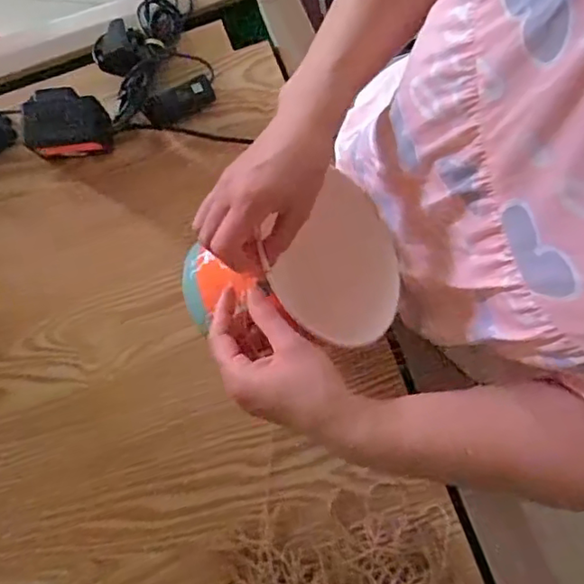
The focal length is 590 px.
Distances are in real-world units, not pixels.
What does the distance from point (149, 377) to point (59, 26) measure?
1.353 feet

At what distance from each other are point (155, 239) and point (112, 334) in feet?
0.36

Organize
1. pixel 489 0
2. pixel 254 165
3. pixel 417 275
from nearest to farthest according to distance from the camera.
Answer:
pixel 489 0 < pixel 254 165 < pixel 417 275

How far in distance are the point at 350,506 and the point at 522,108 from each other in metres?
0.45

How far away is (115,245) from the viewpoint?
626mm

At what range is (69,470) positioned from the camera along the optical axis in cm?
61.1

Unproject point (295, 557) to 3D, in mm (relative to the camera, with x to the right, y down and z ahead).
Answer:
(0, 252, 609)

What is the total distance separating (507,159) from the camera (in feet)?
1.07

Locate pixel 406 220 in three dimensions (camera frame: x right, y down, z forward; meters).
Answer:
(0.090, -0.059, 0.477)

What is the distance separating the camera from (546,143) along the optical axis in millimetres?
302

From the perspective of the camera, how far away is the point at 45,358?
1.992 feet

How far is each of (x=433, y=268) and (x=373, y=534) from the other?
0.29 metres

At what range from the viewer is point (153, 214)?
62.9 cm

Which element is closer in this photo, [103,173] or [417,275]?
[417,275]

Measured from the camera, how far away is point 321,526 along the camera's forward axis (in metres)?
0.62

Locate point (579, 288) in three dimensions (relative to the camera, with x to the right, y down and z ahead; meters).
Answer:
(0.147, -0.004, 0.320)

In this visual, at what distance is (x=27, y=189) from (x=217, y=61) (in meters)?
0.25

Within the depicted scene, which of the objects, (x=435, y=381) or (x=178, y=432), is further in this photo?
(x=178, y=432)

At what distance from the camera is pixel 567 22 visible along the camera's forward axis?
0.863 ft

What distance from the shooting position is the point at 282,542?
2.005ft

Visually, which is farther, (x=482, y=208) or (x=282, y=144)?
(x=282, y=144)

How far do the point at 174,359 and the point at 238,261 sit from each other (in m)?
0.24

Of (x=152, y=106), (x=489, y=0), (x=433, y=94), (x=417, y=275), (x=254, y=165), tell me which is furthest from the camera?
(x=152, y=106)
